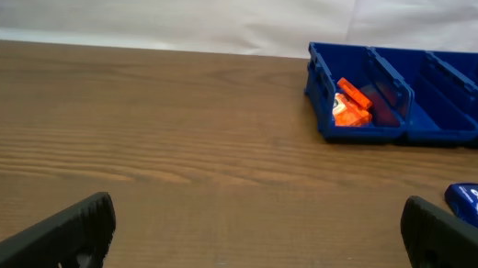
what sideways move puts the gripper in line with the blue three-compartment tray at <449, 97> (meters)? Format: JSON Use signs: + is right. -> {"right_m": 0.262}
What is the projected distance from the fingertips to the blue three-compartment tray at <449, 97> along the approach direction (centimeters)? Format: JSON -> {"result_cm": 33.1}
